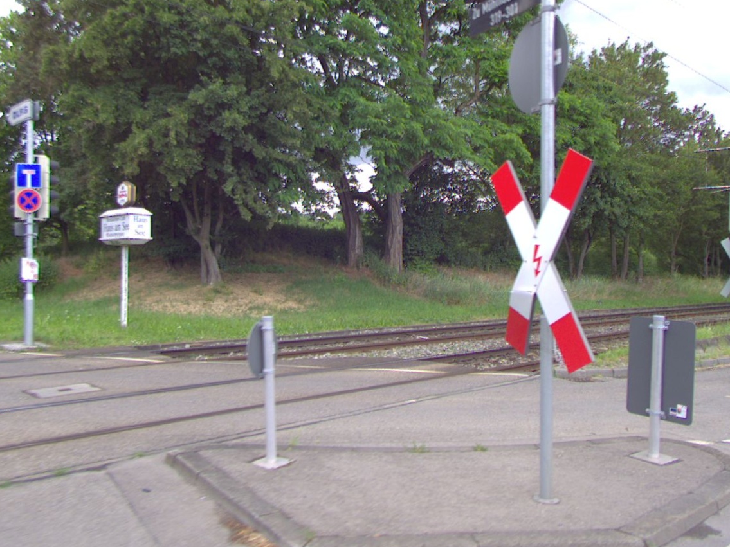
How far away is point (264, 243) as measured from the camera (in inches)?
1087

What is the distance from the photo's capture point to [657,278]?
1749 inches

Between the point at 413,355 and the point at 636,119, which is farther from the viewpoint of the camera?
the point at 636,119

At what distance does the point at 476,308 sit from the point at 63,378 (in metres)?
16.4

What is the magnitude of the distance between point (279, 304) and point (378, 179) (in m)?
5.34

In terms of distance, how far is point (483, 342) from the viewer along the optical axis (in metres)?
15.2

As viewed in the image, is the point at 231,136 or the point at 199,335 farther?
the point at 231,136

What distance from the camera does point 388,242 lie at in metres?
26.6

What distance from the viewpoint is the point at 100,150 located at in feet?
66.8

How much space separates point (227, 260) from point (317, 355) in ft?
36.5

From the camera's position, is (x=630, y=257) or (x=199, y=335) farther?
(x=630, y=257)

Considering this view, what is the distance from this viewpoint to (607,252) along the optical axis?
133 ft

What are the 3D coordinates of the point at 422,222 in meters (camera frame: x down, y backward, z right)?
(-2.07, -27.20, 2.45)

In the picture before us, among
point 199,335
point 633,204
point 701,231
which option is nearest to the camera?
point 199,335

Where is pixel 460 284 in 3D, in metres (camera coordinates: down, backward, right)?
(0.39, -23.84, 3.51)

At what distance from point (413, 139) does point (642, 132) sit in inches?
723

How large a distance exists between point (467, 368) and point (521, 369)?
4.66ft

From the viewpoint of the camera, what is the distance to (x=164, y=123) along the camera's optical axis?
16505 mm

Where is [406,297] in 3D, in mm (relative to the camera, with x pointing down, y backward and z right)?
(824, -23205, 1494)

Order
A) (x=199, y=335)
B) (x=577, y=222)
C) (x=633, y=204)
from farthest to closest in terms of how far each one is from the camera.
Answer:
(x=577, y=222) → (x=633, y=204) → (x=199, y=335)

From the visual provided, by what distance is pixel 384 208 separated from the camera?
1065 inches

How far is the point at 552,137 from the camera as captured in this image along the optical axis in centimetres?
2735

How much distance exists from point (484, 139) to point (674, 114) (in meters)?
17.0
